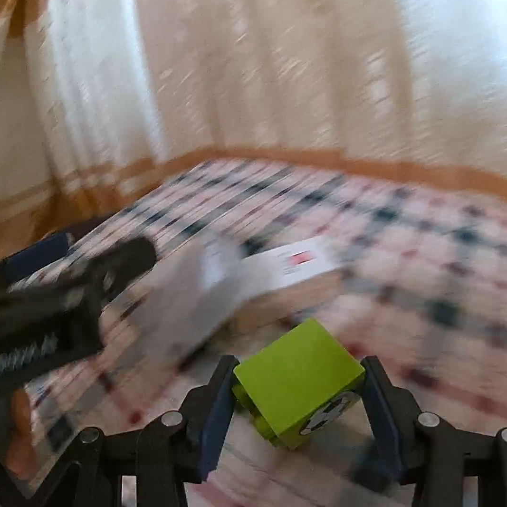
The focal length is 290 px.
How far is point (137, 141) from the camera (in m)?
0.50
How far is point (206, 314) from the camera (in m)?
0.15
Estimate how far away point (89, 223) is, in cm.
75.9
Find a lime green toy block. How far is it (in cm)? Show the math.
Location: (303, 378)
Edge pixels: (252, 417), (344, 348)
Size in the image = √((344 - 252)² + (417 - 348)²) = 115 px
True size ≈ 4.2 cm
Distance from the camera = focal length × true size / size in the image = 290 × 4.2 / 115 = 10.6 cm
